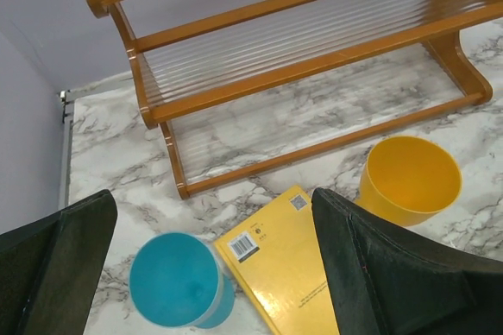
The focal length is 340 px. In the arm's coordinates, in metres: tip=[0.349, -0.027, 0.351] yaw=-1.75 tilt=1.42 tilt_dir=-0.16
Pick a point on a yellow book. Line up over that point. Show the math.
Yellow book: pixel (272, 254)
Where the gripper would land: (253, 301)
Error right in the image ≈ 0.027 m
Error up in the image ≈ 0.058 m
Image right, in the arm's axes = (cos(yaw), sin(yaw)) = (cos(-1.75), sin(-1.75)) = (-0.178, -0.984)
Image up, in the arm's axes = (-sin(yaw), cos(yaw)) = (0.984, -0.178)
Move = error right * image right + error up * image up = 0.027 * (-0.178, -0.984) + 0.058 * (0.984, -0.178) = (0.052, -0.037) m
Target = tip + move = (0.349, -0.027) + (0.052, -0.037) = (0.401, -0.064) m
Length of the move = sqrt(0.052^2 + (-0.037)^2) = 0.064 m
Lined up before the move (within 0.02 m)? 0.064 >= 0.02, so no
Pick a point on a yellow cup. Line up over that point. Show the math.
Yellow cup: pixel (411, 180)
Where the gripper would land: (253, 301)
Error right in the image ≈ 0.188 m
Error up in the image ≈ 0.107 m
Image right, in the arm's axes = (cos(yaw), sin(yaw)) = (cos(-1.75), sin(-1.75)) = (-0.178, -0.984)
Image up, in the arm's axes = (-sin(yaw), cos(yaw)) = (0.984, -0.178)
Move = error right * image right + error up * image up = 0.188 * (-0.178, -0.984) + 0.107 * (0.984, -0.178) = (0.072, -0.204) m
Target = tip + move = (0.349, -0.027) + (0.072, -0.204) = (0.421, -0.231) m
Length of the move = sqrt(0.072^2 + (-0.204)^2) = 0.216 m
Lined up before the move (within 0.02 m)? 0.216 >= 0.02, so no
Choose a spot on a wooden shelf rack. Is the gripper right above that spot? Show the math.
Wooden shelf rack: pixel (197, 66)
Where the gripper would land: (253, 301)
Error right in the image ≈ -0.075 m
Error up in the image ≈ 0.355 m
Image right, in the arm's axes = (cos(yaw), sin(yaw)) = (cos(-1.75), sin(-1.75)) = (-0.178, -0.984)
Image up, in the arm's axes = (-sin(yaw), cos(yaw)) = (0.984, -0.178)
Move = error right * image right + error up * image up = -0.075 * (-0.178, -0.984) + 0.355 * (0.984, -0.178) = (0.363, 0.011) m
Target = tip + move = (0.349, -0.027) + (0.363, 0.011) = (0.712, -0.016) m
Length of the move = sqrt(0.363^2 + 0.011^2) = 0.363 m
Lined up (within 0.02 m)? 0.363 >= 0.02, so no
